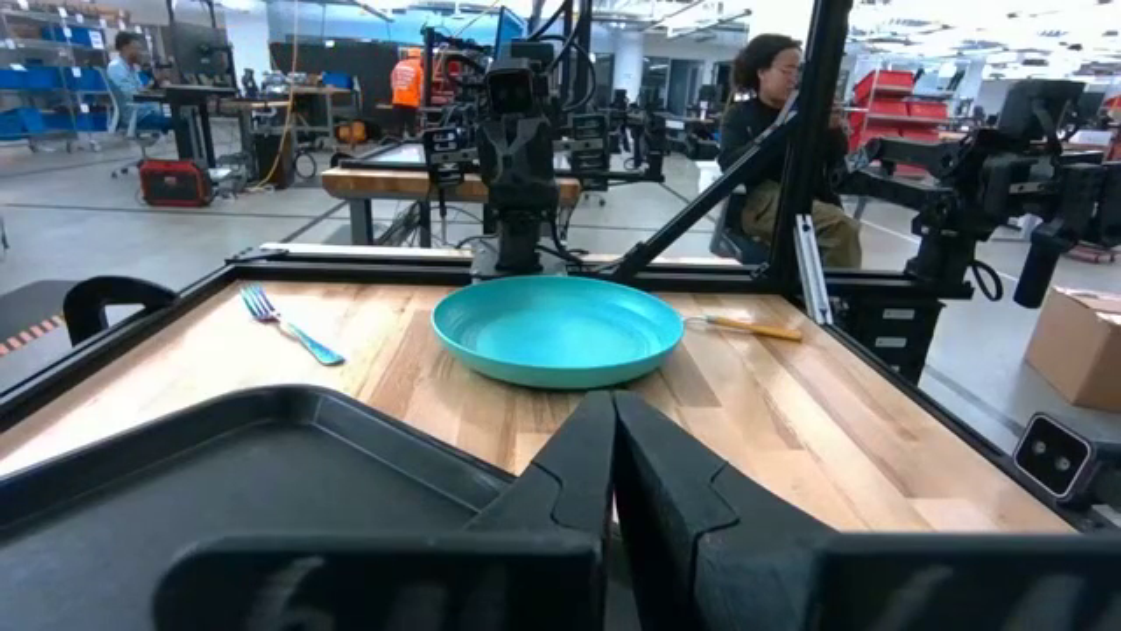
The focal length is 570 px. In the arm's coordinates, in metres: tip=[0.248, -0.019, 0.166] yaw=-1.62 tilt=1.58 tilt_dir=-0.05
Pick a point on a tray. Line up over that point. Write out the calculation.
Tray: at (230, 458)
Where the gripper would land: below the image
Gap right in the image ≈ -0.232 m
Gap up in the image ≈ 0.234 m
Image right, in the arm's axes = (cos(yaw), sin(yaw)) = (cos(-1.62), sin(-1.62)) = (-0.049, -0.999)
Image up, in the arm's axes = (-sin(yaw), cos(yaw)) = (0.999, -0.049)
Move = gap right × image right + gap up × image up = -0.232 × (-0.049, -0.999) + 0.234 × (0.999, -0.049) = (0.245, 0.220) m
New position = tip + move = (0.248, -0.019) + (0.245, 0.220) = (0.493, 0.201) m
Length of the move = √(0.245² + 0.220²) = 0.329 m
Lined up before moving (within 0.02 m)? 0.329 ≥ 0.02, so no
